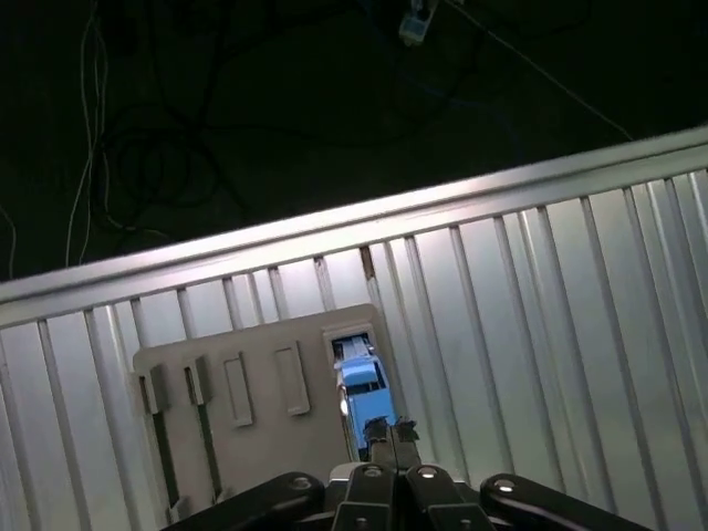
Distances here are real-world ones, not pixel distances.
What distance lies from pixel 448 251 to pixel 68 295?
32.7cm

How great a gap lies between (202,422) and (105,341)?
108 mm

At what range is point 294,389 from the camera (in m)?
0.354

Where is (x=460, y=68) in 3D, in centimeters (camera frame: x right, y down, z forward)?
(30.0, -57.0, 122.0)

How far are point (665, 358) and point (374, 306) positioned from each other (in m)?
0.261

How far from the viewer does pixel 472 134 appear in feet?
4.012

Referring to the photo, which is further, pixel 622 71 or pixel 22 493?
pixel 622 71

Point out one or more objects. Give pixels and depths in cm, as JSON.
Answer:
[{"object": "blue-railed block", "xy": [358, 379], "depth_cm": 21.1}]

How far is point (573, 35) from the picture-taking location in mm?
1237

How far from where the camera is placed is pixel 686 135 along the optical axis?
1.264 ft

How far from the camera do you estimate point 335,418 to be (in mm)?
361

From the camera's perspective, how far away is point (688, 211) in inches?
15.18

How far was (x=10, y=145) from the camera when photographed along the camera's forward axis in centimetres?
120.2

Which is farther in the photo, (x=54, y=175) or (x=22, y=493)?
(x=54, y=175)

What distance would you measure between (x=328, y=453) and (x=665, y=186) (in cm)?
37.6

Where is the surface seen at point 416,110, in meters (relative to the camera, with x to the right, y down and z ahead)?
(0.174, -0.448, 1.215)

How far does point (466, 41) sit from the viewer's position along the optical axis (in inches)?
48.07
